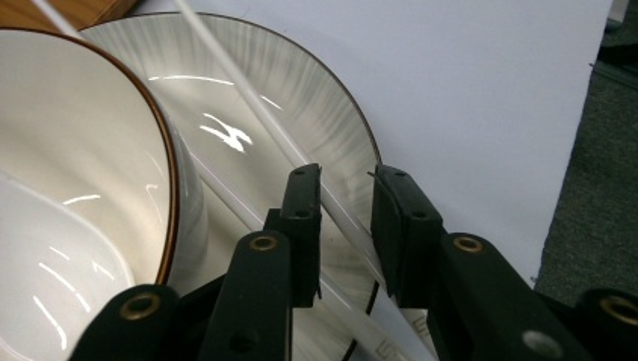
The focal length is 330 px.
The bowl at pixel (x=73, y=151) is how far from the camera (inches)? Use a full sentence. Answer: The bowl at pixel (x=73, y=151) appears at a camera distance of 5 inches.
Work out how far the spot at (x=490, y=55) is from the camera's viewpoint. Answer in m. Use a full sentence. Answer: Measured from the camera, the spot at (x=490, y=55) is 0.18 meters away.
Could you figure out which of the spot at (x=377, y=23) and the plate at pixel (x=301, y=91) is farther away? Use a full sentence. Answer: Of the pair the spot at (x=377, y=23) and the plate at pixel (x=301, y=91), the one farther out is the spot at (x=377, y=23).
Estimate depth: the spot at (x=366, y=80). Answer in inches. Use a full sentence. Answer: The camera sees the spot at (x=366, y=80) at a depth of 7 inches.
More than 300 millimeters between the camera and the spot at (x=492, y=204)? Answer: No.
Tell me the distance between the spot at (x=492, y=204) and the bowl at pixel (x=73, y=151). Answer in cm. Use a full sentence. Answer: The bowl at pixel (x=73, y=151) lies at a distance from the spot at (x=492, y=204) of about 17 centimeters.
